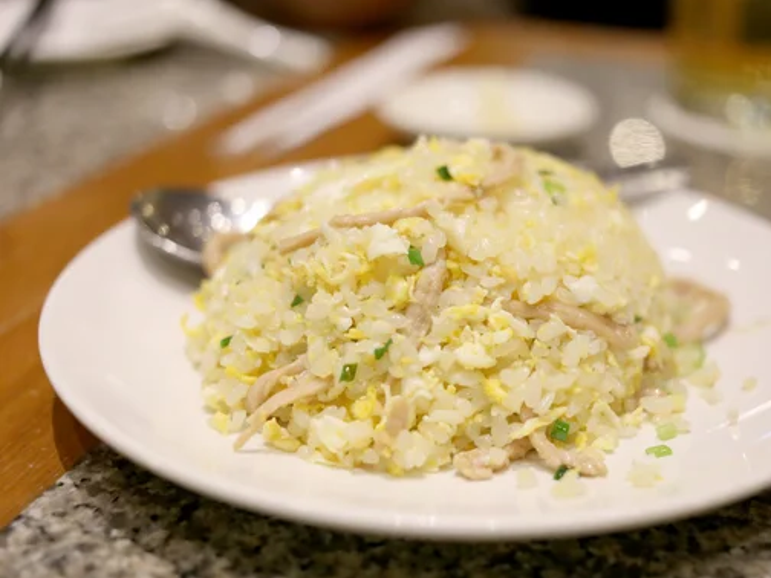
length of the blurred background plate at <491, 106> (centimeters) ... 10.2
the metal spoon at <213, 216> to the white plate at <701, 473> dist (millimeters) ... 199
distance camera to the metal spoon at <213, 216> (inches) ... 17.8
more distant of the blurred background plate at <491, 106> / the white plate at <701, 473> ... blurred background plate
